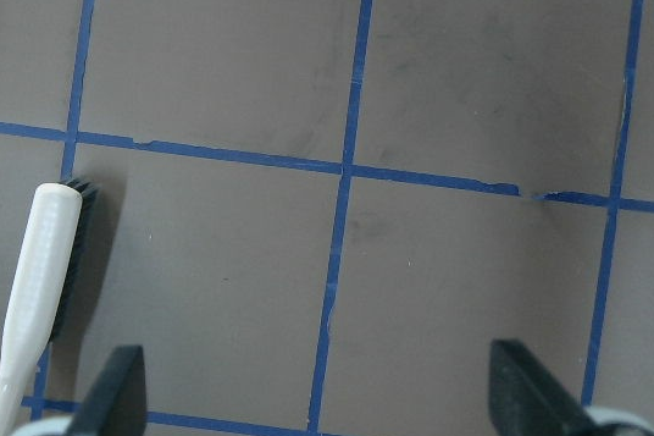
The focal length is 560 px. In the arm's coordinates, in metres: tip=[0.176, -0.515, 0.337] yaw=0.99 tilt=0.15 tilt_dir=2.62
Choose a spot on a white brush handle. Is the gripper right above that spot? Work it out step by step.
White brush handle: pixel (43, 263)
Going straight down, the gripper lands at: (291, 238)
Gap right in the image ≈ -0.196 m
Gap up in the image ≈ -0.011 m
Image right, in the arm's axes = (cos(yaw), sin(yaw)) = (cos(0.99), sin(0.99)) = (0.549, 0.836)
Image up, in the arm's axes = (-sin(yaw), cos(yaw)) = (-0.836, 0.549)
Move = gap right × image right + gap up × image up = -0.196 × (0.549, 0.836) + (-0.011) × (-0.836, 0.549) = (-0.098, -0.170) m
Goal = tip + move = (0.176, -0.515) + (-0.098, -0.170) = (0.078, -0.685) m
Length of the move = √((-0.098)² + (-0.170)²) = 0.196 m
Lined up (within 0.02 m)? 0.196 ≥ 0.02, so no
